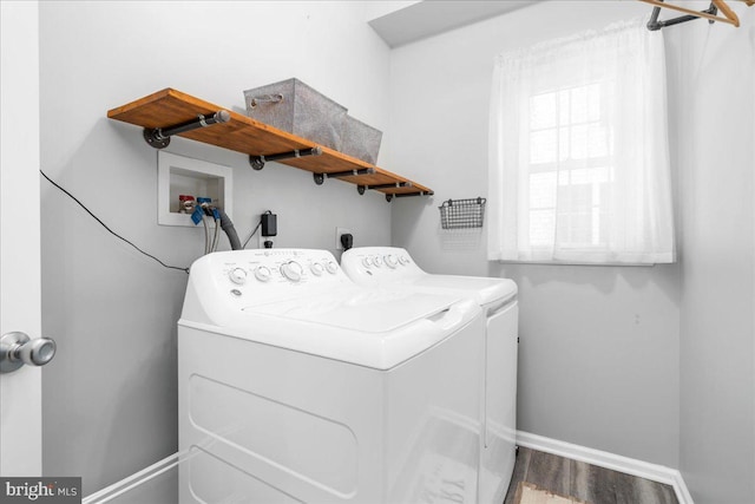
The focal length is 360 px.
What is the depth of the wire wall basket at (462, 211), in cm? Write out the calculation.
Opposite edges: (439, 215), (485, 212)
Actual size ~ 27.8 cm
Size in the image = sqrt((485 - 439)**2 + (215 - 212)**2) = 46 px
Distance = focal length * actual size / size in the image = 360 * 27.8 / 46 = 217.6 cm
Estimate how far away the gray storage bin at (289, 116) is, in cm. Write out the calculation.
Opposite edges: (244, 91), (343, 129)
Actual size ~ 38.3 cm
Size in the image = sqrt((343 - 244)**2 + (129 - 91)**2) = 106 px
Distance = focal length * actual size / size in the image = 360 * 38.3 / 106 = 130.1 cm
